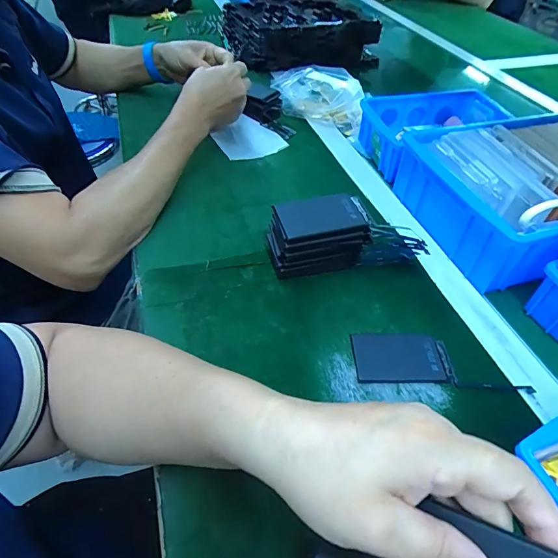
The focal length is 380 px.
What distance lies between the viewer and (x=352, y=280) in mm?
403

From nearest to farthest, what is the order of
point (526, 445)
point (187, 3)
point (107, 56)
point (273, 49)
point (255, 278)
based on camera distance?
point (526, 445), point (255, 278), point (107, 56), point (273, 49), point (187, 3)

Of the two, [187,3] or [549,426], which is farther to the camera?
[187,3]

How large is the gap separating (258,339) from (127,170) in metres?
0.232

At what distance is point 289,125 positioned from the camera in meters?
0.636

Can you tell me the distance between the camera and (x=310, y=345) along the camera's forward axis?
13.65 inches

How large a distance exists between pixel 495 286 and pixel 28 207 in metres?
0.463

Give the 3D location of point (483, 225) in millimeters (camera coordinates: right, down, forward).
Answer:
(198, -51, 370)

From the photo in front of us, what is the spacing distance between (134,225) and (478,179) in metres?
0.375

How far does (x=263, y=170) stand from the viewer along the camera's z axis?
1.829ft

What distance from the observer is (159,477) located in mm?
270

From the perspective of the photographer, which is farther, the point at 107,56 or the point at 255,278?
the point at 107,56

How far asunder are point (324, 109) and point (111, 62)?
38.3cm

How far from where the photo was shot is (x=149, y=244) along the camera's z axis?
429mm

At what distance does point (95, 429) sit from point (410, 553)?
0.615 ft

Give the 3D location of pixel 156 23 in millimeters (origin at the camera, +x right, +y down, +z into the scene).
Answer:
(-321, -669, 1000)

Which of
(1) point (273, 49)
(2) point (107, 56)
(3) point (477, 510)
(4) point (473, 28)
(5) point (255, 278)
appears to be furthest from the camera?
(4) point (473, 28)

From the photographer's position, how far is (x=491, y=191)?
0.412 meters

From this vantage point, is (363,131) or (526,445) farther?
(363,131)

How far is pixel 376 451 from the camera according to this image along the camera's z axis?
0.155 m

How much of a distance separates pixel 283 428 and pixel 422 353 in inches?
8.17

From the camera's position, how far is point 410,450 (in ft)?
0.500

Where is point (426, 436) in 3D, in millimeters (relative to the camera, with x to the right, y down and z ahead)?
(61, 65, 157)
